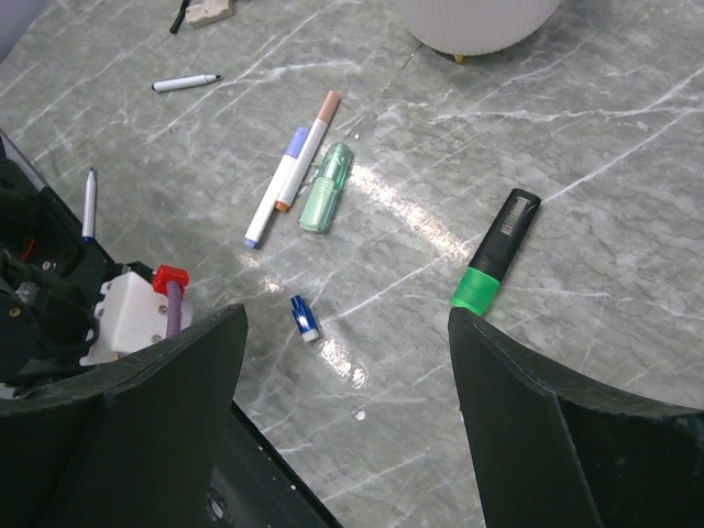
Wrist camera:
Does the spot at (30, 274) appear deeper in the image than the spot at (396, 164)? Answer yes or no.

no

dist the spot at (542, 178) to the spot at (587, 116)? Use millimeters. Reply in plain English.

The distance from the spot at (542, 178) to the spot at (587, 116) is 62 millimeters.

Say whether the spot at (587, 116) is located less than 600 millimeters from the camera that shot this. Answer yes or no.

yes

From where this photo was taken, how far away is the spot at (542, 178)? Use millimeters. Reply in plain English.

Looking through the camera, the spot at (542, 178) is about 343 millimeters away.

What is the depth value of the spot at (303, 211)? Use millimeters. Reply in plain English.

From where the picture was taken, the spot at (303, 211) is about 386 millimeters away.

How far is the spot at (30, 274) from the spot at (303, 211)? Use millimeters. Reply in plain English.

The actual distance between the spot at (30, 274) and the spot at (303, 211) is close to 203 millimeters.

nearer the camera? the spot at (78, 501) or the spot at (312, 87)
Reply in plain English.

For the spot at (78, 501) versus the spot at (312, 87), closer to the camera is the spot at (78, 501).

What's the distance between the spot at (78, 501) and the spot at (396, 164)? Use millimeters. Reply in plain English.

The distance from the spot at (78, 501) to the spot at (396, 164) is 348 millimeters.

